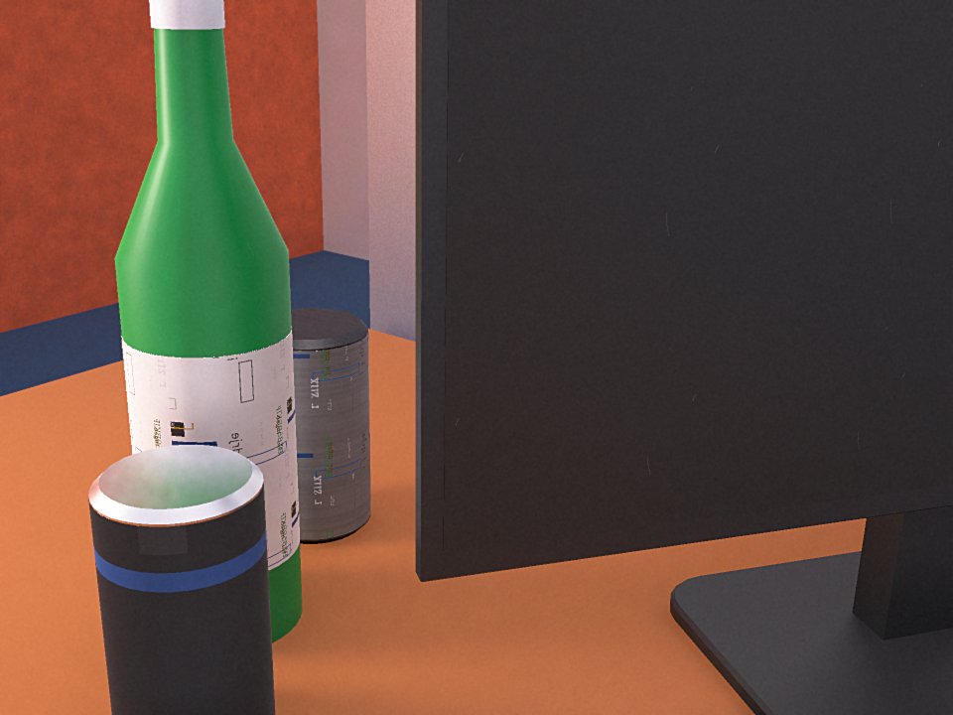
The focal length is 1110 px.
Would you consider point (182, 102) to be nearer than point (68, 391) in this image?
Yes

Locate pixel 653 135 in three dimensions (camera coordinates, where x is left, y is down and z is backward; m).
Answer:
(-0.064, -0.080, -0.401)

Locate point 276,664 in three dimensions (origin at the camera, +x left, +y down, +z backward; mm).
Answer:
(94, 144, -522)

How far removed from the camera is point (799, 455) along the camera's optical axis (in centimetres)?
46.9

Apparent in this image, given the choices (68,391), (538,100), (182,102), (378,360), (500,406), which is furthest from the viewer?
(378,360)

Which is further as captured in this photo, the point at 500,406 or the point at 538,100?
the point at 500,406

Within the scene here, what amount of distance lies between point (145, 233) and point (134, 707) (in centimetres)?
19.2

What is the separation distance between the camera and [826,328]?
1.482 ft

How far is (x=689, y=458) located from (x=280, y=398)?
0.186 m

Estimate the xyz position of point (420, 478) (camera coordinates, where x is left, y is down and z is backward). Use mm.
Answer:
(21, 45, -420)

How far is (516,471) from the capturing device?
0.430 m

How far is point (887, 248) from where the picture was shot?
17.64 inches

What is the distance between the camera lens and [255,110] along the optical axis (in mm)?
3815

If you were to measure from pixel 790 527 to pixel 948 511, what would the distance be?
0.302 feet

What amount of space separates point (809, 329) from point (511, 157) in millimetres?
148

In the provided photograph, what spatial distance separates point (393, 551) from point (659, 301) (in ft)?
0.872

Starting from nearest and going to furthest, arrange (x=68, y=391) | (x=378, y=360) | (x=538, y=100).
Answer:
1. (x=538, y=100)
2. (x=68, y=391)
3. (x=378, y=360)

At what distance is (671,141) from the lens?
1.326 feet

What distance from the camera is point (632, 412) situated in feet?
1.434

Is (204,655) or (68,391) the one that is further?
(68,391)

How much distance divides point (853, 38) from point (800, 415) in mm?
151

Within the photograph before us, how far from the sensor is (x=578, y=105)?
1.277ft

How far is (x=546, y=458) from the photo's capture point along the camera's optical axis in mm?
432
